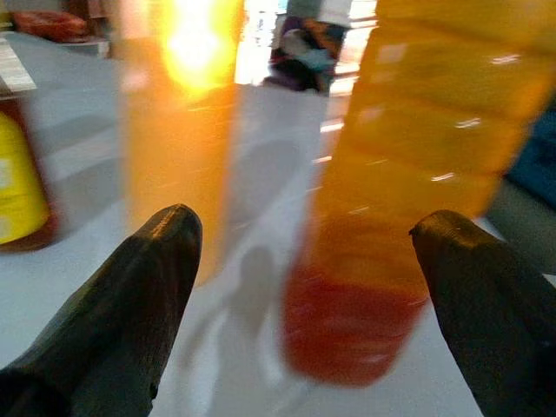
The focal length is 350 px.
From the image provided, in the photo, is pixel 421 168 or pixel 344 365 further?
pixel 344 365

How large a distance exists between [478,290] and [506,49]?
0.195 ft

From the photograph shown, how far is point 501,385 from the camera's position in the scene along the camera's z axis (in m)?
0.065

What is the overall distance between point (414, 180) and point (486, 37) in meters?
0.040

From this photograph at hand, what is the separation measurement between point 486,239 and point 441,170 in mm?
31

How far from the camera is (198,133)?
14.2cm

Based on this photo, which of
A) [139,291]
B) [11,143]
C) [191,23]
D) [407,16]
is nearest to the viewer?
[139,291]

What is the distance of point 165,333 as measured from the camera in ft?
0.249

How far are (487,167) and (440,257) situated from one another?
35mm

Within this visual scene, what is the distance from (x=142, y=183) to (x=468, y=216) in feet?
0.419

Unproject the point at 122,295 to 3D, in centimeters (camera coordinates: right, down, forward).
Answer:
(-2.7, 1.6, 6.1)

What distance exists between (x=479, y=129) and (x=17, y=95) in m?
0.181

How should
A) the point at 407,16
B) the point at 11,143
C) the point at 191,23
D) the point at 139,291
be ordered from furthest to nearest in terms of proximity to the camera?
the point at 11,143, the point at 191,23, the point at 407,16, the point at 139,291

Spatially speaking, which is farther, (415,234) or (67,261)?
(67,261)

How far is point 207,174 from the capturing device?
0.152 meters

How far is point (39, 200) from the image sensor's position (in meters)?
0.174

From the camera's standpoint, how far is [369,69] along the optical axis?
94 millimetres

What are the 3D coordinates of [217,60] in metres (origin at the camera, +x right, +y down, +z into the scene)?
(-0.022, -0.054, 0.130)

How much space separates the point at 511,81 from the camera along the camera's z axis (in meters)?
0.089

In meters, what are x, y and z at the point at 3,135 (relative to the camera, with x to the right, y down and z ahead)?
(-0.122, -0.031, 0.155)

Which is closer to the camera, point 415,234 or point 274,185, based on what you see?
point 415,234

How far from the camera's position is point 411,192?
0.107 m

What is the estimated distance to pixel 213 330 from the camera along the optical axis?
6.40 inches
